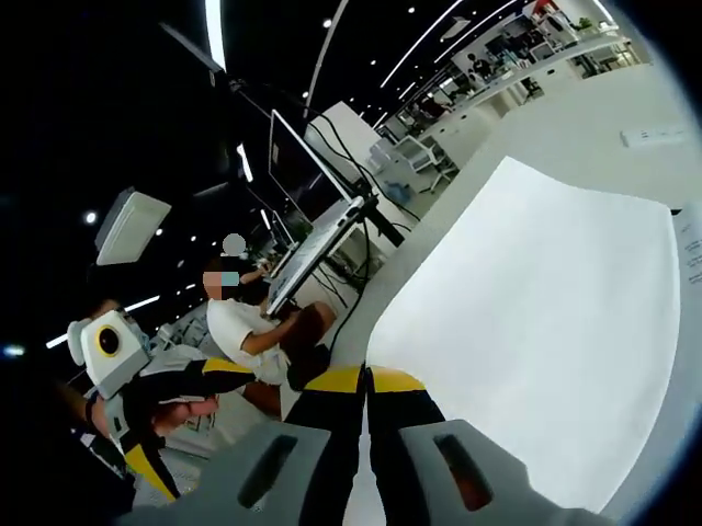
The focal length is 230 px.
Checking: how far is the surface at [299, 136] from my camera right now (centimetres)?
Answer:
35.4 centimetres
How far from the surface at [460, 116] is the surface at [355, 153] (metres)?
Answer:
2.423 metres
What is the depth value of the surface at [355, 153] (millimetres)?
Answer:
3980 millimetres
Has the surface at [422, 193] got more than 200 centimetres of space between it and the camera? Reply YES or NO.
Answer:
YES
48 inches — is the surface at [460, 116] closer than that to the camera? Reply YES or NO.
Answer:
NO
